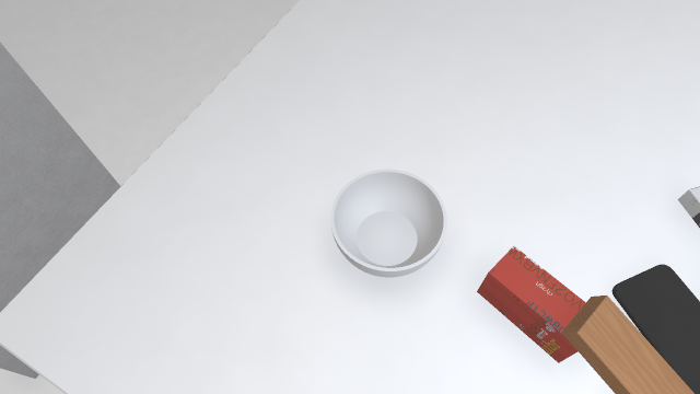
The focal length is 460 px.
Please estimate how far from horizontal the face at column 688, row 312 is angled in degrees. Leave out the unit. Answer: 0
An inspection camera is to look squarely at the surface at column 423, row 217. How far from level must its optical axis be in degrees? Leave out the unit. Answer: 37
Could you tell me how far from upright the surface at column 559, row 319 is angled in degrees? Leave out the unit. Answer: 90
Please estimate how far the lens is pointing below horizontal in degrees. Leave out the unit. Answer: 59
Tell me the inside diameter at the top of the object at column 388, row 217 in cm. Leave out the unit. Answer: 12
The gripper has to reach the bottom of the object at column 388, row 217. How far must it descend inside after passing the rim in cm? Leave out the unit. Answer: 5
